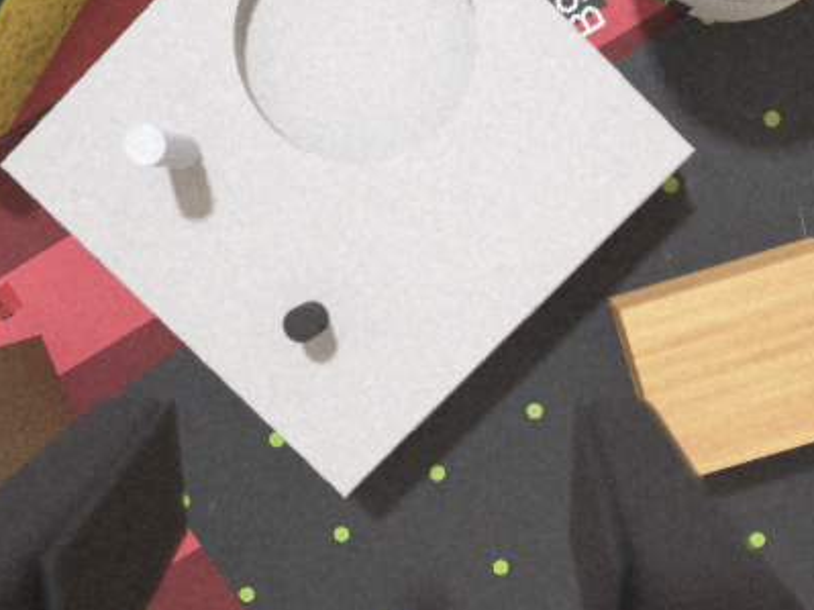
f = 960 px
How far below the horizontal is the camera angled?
81°.
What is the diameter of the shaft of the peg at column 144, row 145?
0.007m.
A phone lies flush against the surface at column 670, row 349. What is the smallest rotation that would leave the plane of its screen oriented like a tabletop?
0°.
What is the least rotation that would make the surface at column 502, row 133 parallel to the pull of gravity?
90°.
